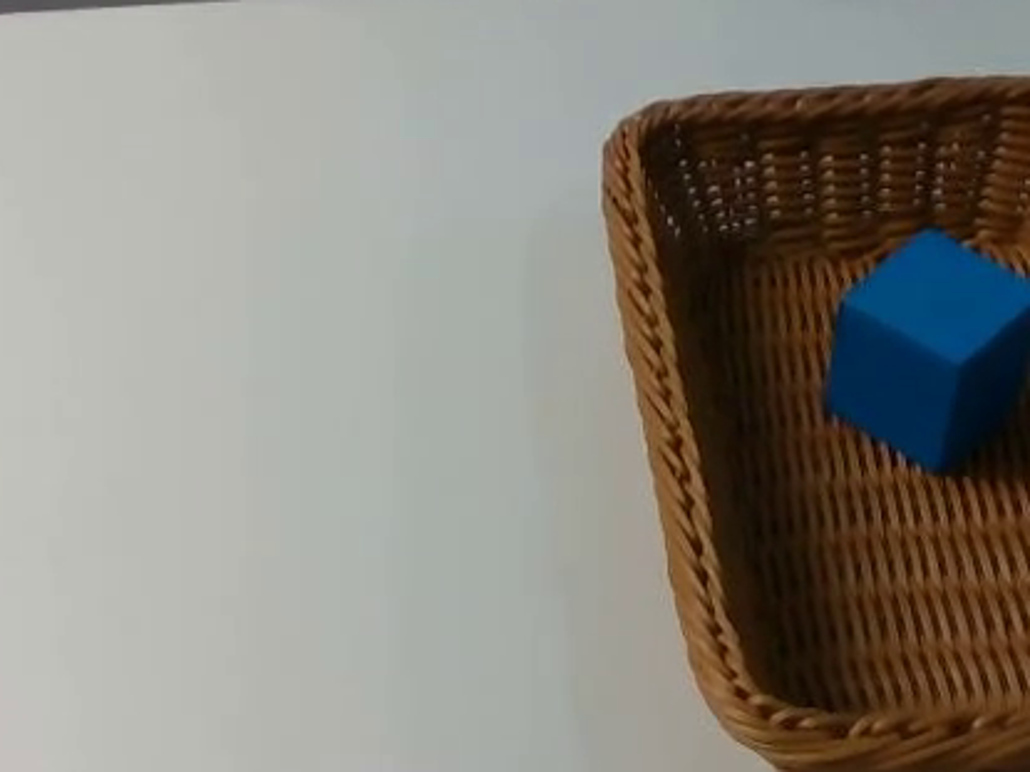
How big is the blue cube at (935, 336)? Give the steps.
True size ≈ 7.1 cm
Edge pixels: (881, 441), (979, 254)
Apparent size = √((979 − 881)² + (441 − 254)²) = 211 px
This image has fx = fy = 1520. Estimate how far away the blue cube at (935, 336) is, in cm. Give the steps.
Distance from the camera = focal length × true size / apparent size = 1520 × 7.1 / 211 = 51.1 cm
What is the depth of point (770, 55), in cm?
72.7
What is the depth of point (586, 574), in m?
0.52
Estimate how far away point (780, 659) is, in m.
0.48
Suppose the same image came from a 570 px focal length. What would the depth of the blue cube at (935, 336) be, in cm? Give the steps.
Distance from the camera = focal length × true size / apparent size = 570 × 7.1 / 211 = 19.2 cm
